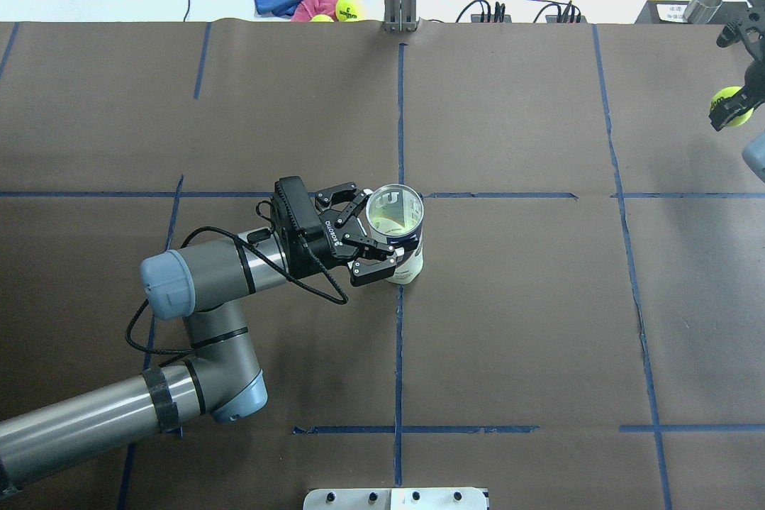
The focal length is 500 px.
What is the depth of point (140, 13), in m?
1.186
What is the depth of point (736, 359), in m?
0.798
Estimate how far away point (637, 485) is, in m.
0.732
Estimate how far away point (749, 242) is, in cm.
86.5
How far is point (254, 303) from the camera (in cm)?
82.4
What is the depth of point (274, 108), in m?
0.965
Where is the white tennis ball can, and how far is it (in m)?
(395, 212), 0.740 m
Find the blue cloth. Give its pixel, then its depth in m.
(283, 8), 1.171 m
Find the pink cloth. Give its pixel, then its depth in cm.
(307, 9), 115.9 cm
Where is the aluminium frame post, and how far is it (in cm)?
(400, 15), 99.0 cm
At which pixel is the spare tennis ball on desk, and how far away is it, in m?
(347, 10), 1.121 m
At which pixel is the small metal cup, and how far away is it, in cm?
(696, 10), 107.8 cm
